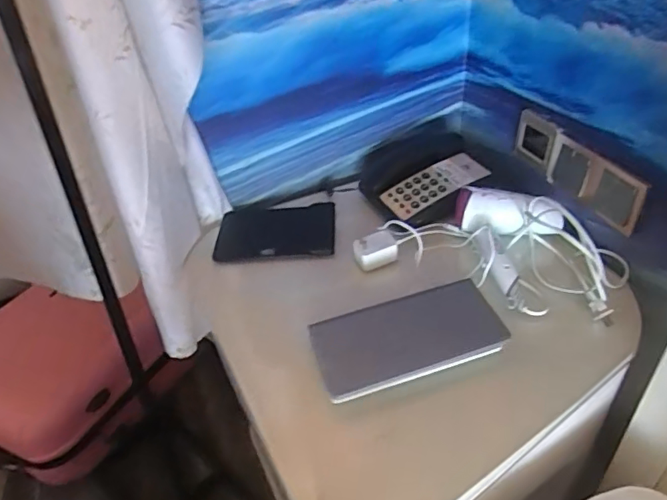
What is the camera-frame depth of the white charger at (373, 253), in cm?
83.1
